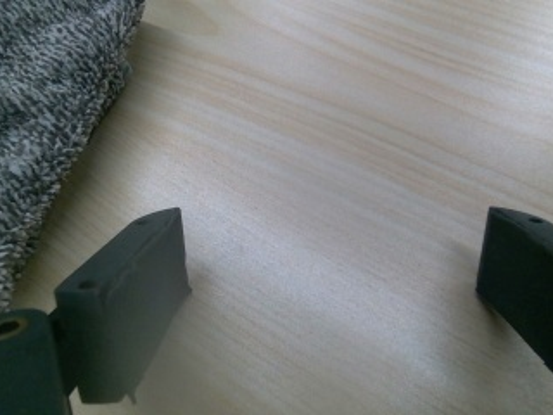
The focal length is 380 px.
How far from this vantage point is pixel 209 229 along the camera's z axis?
11.2cm

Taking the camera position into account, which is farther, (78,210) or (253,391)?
(78,210)

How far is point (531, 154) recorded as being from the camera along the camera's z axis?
0.382ft

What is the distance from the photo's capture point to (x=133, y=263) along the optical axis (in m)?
0.068

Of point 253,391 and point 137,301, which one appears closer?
point 137,301

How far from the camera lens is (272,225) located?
0.111 meters

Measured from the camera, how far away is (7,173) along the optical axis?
0.090m

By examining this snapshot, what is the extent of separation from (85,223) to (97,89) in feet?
0.131

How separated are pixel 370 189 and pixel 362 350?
47mm

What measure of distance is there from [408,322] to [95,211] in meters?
0.096

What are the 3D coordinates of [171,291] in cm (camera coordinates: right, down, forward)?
(-2.4, 1.9, 8.7)

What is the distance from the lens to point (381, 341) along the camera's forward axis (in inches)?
3.69

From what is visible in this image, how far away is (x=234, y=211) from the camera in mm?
114

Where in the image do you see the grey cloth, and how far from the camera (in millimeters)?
(12,130), 99 millimeters

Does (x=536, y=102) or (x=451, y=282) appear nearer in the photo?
(x=451, y=282)

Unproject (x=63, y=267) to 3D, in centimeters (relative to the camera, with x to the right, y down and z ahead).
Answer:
(-6.0, 1.7, 10.9)

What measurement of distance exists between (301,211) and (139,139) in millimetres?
61

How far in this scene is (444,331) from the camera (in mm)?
94
